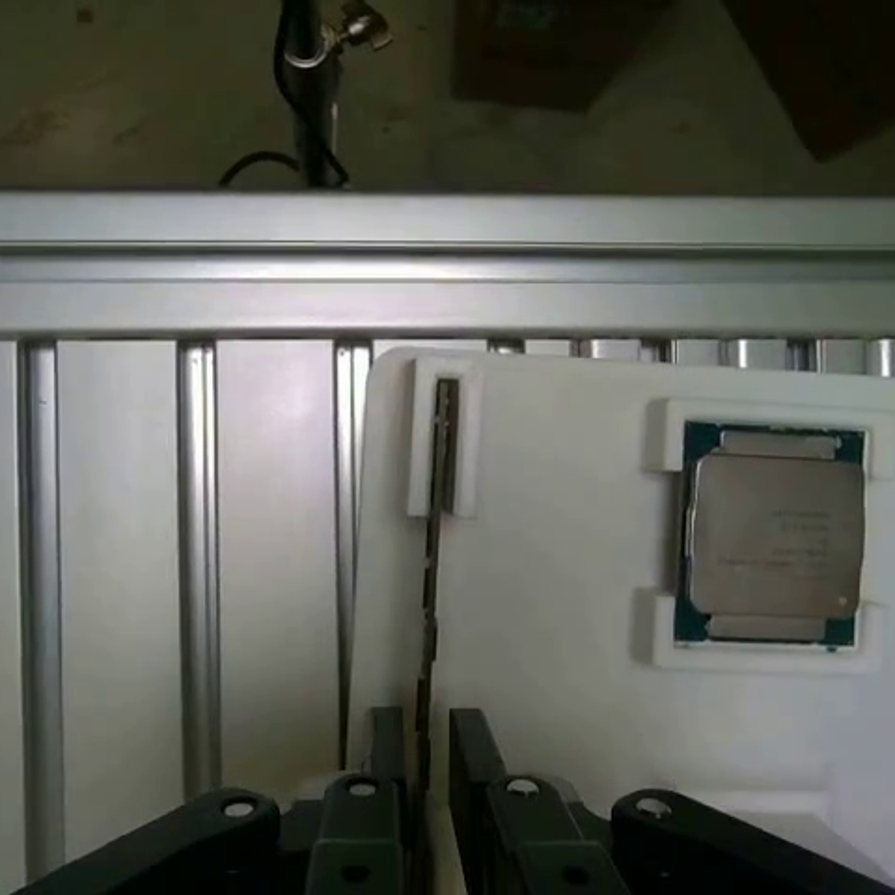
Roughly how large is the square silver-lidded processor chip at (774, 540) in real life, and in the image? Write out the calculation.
Real size ≈ 4.8 cm
Endpoints: (772, 638), (778, 437)
Size in pixels = √((778 − 772)² + (638 − 437)²) = 201 px
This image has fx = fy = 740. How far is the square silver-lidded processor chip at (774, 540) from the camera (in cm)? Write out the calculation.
Depth = focal length × real size ÷ size in pixels = 740 × 4.8 ÷ 201 = 17.7 cm
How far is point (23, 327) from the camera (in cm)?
18.3
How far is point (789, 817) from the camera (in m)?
0.179
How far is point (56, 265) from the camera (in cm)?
18.6
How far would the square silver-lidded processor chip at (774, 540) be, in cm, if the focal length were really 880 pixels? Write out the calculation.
Depth = focal length × real size ÷ size in pixels = 880 × 4.8 ÷ 201 = 21.0 cm
